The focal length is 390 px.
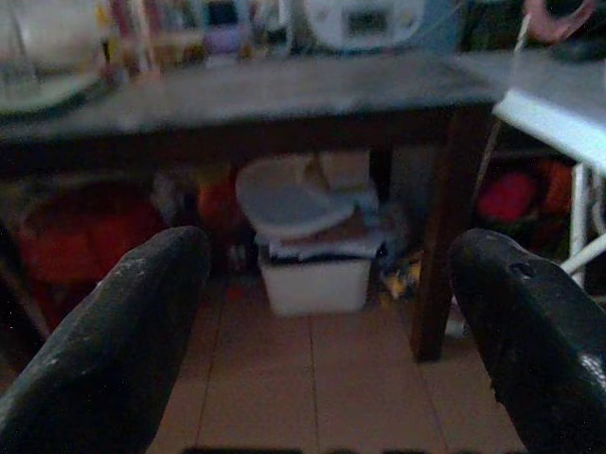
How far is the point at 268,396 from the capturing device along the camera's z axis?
913 mm

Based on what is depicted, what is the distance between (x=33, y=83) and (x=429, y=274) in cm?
82.4

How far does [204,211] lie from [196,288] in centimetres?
108.3

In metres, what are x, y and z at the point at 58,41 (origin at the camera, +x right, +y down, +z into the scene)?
(-0.512, -0.387, 0.794)

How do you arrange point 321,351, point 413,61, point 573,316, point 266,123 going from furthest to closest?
point 321,351, point 413,61, point 266,123, point 573,316

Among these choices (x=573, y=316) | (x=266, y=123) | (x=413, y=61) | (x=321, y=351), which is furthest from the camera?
(x=321, y=351)

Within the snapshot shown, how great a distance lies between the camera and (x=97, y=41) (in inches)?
31.72

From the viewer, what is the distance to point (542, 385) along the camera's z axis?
0.212 feet

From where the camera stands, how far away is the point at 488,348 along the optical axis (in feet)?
0.27

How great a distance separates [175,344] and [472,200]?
693 millimetres

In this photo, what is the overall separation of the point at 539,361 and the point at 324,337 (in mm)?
1019

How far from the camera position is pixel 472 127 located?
1.984 feet

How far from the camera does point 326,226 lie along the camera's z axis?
1.01 metres

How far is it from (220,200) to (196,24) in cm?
47.5

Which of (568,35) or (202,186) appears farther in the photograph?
(202,186)

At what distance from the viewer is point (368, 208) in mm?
1089

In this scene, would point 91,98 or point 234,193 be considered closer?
point 91,98

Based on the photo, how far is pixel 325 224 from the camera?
1.00 metres

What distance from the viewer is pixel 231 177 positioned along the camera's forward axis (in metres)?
1.14

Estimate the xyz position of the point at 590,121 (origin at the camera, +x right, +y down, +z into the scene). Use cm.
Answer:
(31.9, -11.9, 42.8)

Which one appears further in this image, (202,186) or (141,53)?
(202,186)

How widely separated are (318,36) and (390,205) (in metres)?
0.50

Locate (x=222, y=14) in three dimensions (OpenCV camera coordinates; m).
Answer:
(-0.219, -0.559, 1.004)
